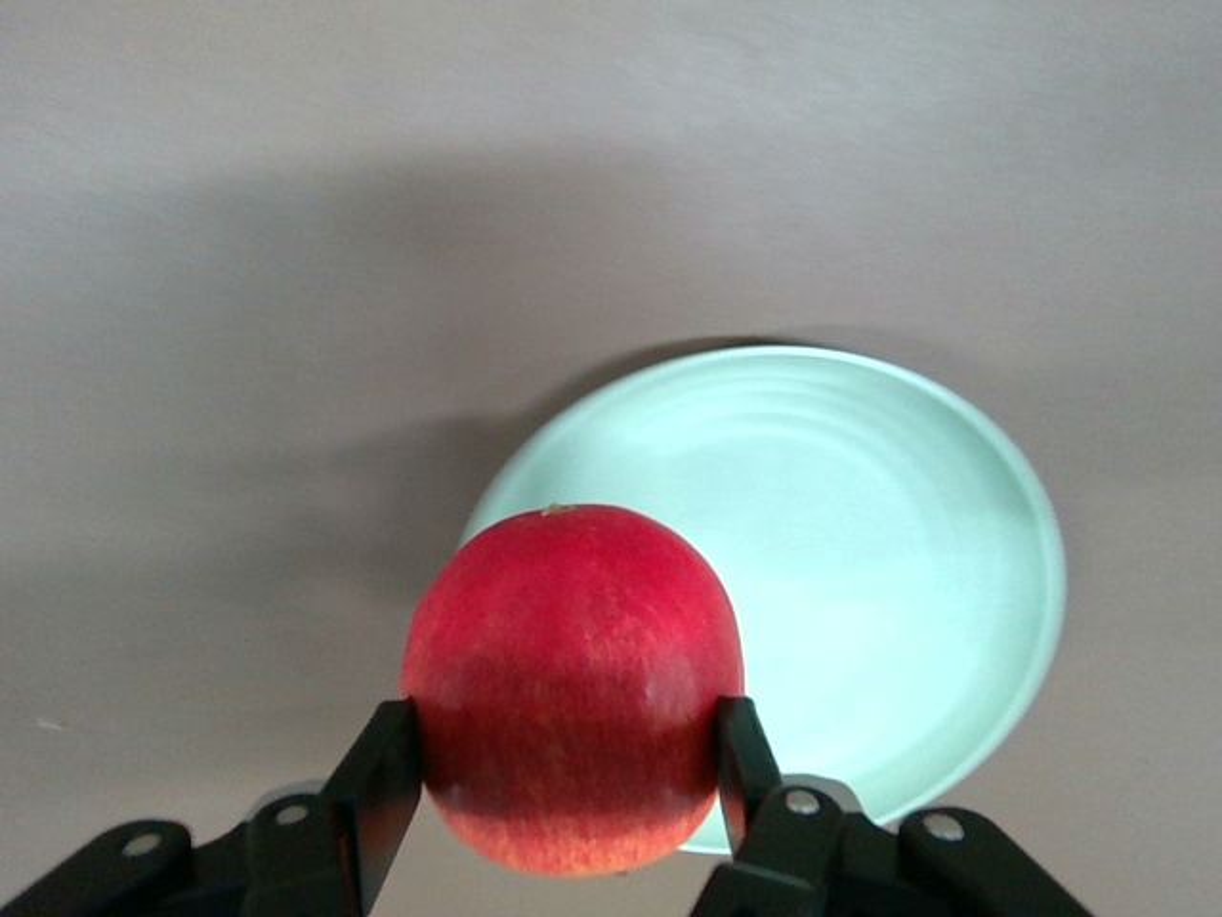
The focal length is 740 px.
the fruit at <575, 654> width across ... 0.068m
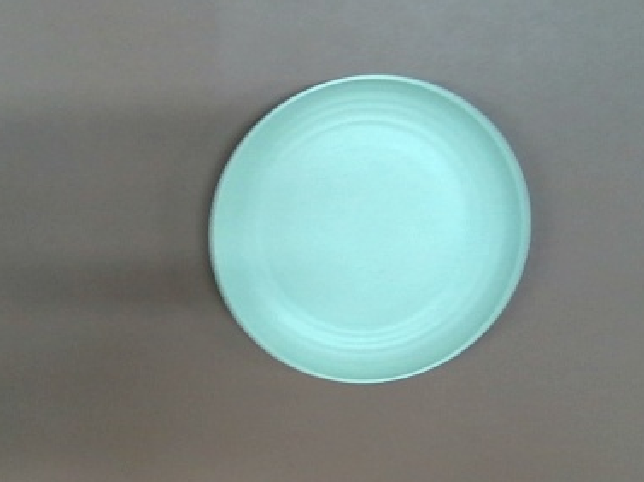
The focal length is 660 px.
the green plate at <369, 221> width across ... 0.225m
